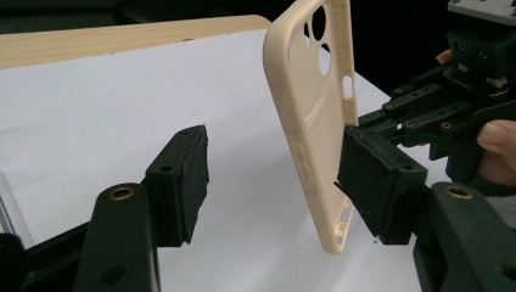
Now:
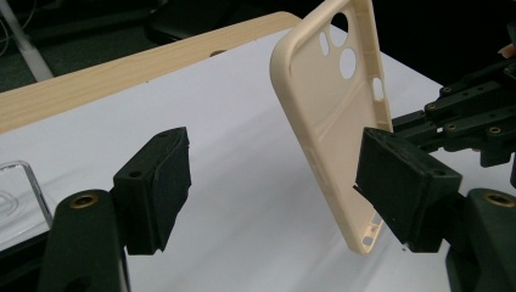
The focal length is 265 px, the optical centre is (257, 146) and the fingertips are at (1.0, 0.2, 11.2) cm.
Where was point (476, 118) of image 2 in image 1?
[428, 115]
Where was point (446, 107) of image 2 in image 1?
[400, 107]
